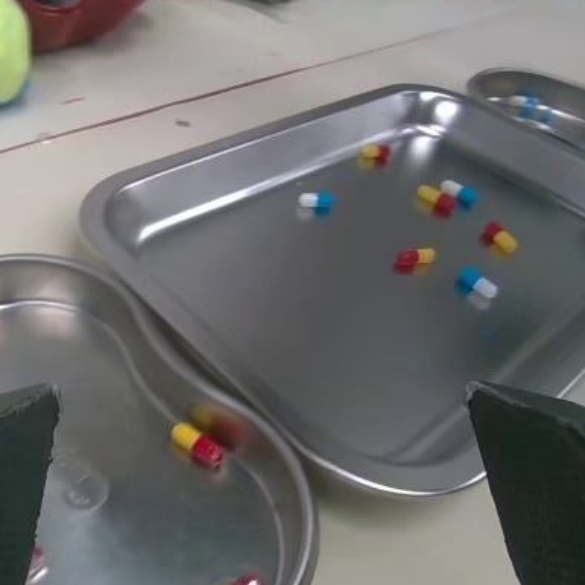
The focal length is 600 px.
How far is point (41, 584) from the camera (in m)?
0.177
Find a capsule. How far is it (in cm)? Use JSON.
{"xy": [202, 447], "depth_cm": 20.9}
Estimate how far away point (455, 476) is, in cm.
19.4
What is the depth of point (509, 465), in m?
0.086
